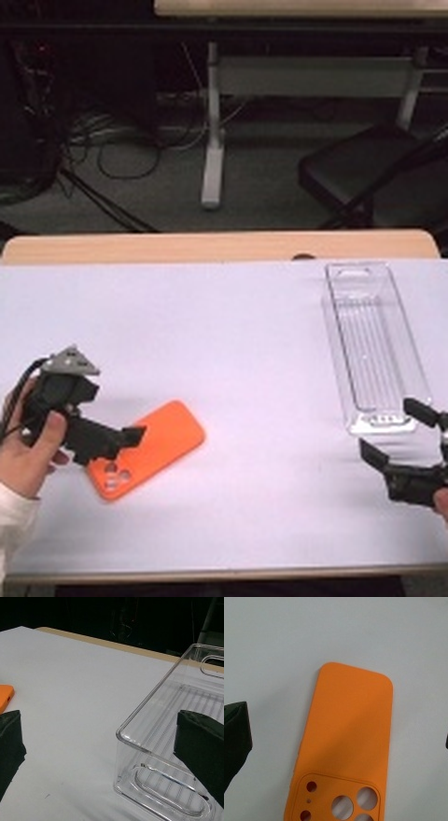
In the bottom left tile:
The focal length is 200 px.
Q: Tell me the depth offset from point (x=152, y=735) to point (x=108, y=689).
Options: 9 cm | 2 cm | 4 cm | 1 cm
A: 9 cm
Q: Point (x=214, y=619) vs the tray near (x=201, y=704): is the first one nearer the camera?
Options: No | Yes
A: No
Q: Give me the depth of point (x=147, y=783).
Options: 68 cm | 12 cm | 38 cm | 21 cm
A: 21 cm
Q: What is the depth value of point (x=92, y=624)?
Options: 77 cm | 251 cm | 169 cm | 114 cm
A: 169 cm
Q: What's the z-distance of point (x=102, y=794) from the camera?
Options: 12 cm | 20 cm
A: 20 cm
